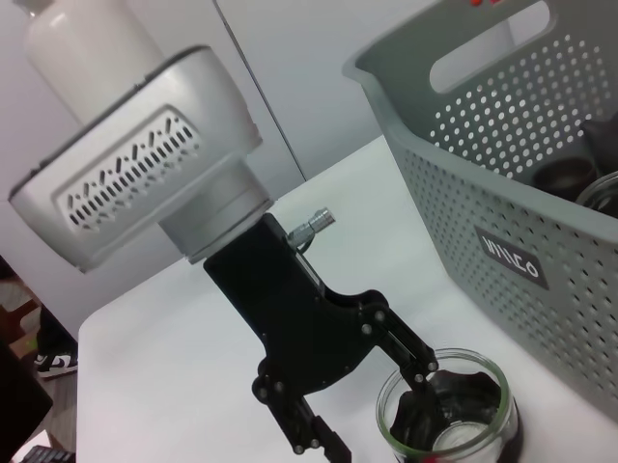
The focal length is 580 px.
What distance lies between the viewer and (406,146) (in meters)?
0.36

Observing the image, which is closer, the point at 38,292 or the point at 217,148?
the point at 217,148

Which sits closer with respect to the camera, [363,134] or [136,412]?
[136,412]

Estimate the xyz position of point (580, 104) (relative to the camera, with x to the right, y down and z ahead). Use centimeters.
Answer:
(22.8, -11.2, 50.8)

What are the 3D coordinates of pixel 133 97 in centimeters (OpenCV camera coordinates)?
(-7.1, -5.4, 23.0)

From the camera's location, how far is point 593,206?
0.44 m

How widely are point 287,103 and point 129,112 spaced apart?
1.778ft

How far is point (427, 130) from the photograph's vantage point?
477 millimetres

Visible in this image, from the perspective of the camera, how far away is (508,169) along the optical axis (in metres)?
0.51

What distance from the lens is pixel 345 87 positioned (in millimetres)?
773

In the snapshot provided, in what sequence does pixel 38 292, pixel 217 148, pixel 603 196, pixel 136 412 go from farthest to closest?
pixel 38 292 → pixel 136 412 → pixel 603 196 → pixel 217 148

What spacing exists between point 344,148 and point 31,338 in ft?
6.67

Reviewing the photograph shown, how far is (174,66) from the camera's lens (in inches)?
9.07

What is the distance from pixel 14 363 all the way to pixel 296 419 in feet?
1.93

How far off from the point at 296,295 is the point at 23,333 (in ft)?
8.12

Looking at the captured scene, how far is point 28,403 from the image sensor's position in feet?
2.57

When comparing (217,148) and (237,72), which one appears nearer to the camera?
(217,148)

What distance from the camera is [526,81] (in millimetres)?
490

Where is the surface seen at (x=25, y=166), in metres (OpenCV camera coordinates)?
(-0.342, -0.081, 0.698)

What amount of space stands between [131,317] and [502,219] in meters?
0.49

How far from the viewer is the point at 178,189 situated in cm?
24.3

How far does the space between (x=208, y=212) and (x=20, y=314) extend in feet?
8.42

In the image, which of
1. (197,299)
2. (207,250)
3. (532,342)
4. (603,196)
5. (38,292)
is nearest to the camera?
(207,250)
